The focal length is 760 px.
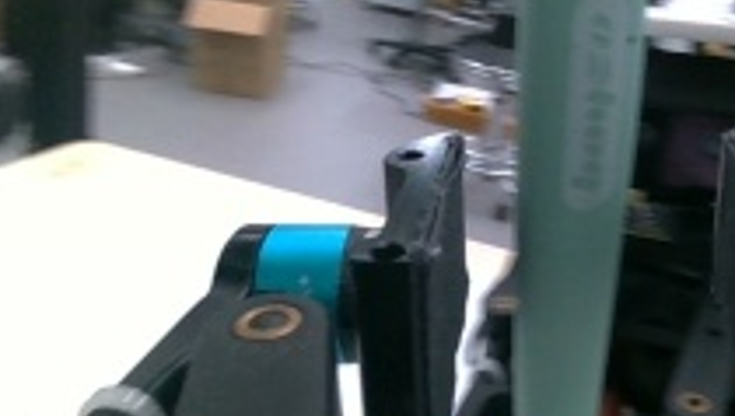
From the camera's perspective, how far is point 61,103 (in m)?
1.420

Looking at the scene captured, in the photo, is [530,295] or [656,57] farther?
[656,57]

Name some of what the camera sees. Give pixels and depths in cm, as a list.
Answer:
- handle (582, 92): 9.2 cm

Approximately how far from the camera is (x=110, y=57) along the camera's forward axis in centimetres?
327.9

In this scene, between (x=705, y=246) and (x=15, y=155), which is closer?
(x=705, y=246)

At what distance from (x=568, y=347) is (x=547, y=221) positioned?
20 mm

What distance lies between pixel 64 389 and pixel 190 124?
7.549 ft

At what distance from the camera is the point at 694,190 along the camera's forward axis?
0.172 m

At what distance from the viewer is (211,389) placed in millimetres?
65

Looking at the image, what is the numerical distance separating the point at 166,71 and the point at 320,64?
0.708 metres

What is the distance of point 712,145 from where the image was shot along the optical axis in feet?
0.530

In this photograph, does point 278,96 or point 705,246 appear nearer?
point 705,246

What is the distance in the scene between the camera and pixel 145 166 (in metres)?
0.724

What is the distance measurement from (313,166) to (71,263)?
6.222 ft

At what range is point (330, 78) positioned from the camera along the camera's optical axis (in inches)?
134.51

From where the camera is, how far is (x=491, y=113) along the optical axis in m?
2.835

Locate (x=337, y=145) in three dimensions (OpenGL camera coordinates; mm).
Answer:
(-91, 217, -2649)

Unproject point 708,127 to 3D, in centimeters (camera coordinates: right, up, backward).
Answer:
(7.6, 1.8, -15.8)
